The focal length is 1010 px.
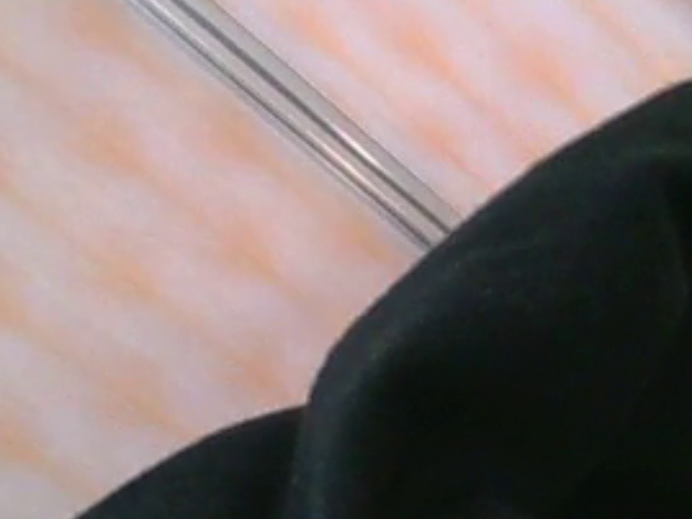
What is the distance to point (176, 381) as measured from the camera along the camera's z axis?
745 mm

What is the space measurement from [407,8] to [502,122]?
10.2 cm

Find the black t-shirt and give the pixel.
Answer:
(528, 515)

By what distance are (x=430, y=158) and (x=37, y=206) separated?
0.288 metres

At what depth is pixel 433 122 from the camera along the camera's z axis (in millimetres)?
754

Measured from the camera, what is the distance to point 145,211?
2.489 feet

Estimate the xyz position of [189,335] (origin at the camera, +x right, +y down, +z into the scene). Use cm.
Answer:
(-11.4, 5.7, 75.5)

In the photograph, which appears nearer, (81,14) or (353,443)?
(353,443)

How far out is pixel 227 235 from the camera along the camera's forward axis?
0.781 m

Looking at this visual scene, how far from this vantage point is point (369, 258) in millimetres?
825

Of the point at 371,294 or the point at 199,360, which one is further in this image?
the point at 371,294

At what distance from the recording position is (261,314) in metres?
0.780

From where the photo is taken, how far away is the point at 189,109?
78.6 centimetres

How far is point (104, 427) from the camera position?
0.719m

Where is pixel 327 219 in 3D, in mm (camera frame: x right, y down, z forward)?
(-13, -30, 815)

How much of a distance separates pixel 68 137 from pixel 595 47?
1.226 ft

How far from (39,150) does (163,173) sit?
0.279 ft

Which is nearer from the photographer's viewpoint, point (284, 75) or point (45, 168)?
point (45, 168)
